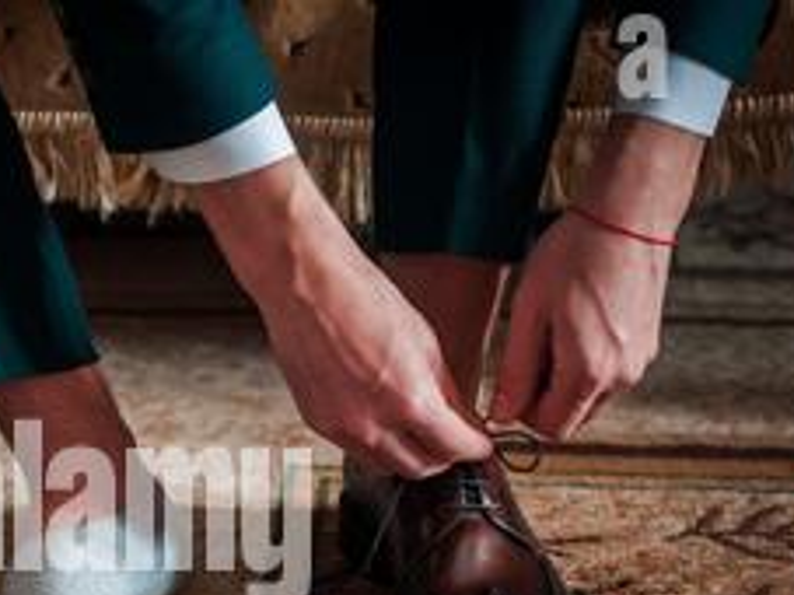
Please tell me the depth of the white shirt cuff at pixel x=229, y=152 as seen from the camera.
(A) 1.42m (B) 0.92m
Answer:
A
